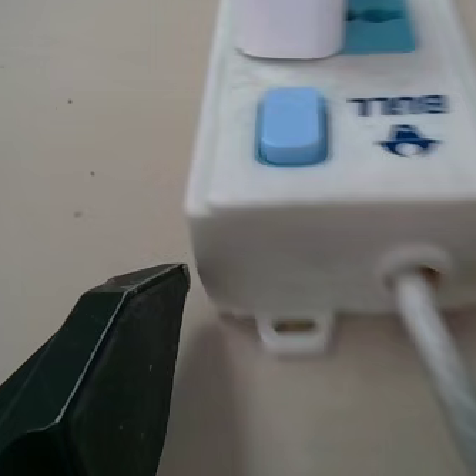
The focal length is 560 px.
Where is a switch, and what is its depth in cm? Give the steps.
Position in the image: (292, 113)
Edges: (257, 126), (327, 126)
Span in pixels = 327 - 257 = 70 px
Actual span: about 1.3 cm
Distance = focal length * actual span / span in pixels = 560 * 1.3 / 70 = 10.4 cm
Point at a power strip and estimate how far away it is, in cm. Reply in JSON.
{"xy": [354, 167], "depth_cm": 9.7}
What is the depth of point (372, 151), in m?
0.100
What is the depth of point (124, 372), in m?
0.070
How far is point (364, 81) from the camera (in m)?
0.114
